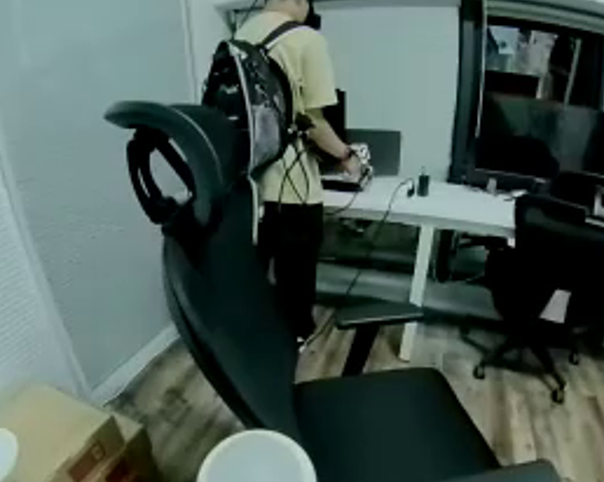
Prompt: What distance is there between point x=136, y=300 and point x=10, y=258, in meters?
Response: About 0.673 meters

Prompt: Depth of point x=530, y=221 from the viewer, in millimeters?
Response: About 1150 millimeters

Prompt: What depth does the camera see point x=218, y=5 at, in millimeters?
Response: About 1969 millimeters

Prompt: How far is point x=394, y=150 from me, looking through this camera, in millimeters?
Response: About 1870 millimeters

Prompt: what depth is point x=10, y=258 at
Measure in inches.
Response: About 37.4 inches

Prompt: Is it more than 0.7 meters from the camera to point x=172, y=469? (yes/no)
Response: Yes

